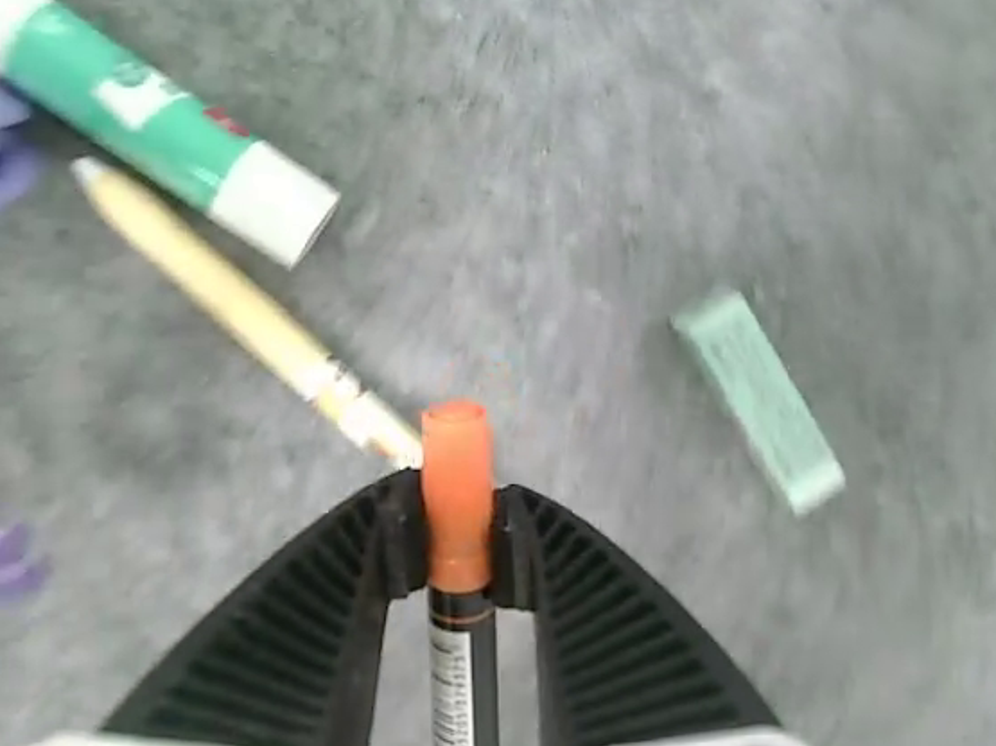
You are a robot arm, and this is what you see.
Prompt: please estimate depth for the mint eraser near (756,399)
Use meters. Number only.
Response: 0.216

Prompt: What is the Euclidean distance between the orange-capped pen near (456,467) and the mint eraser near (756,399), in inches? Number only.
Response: 4.7

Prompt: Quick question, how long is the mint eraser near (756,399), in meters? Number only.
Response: 0.066

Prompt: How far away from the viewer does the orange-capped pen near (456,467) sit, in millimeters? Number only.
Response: 121

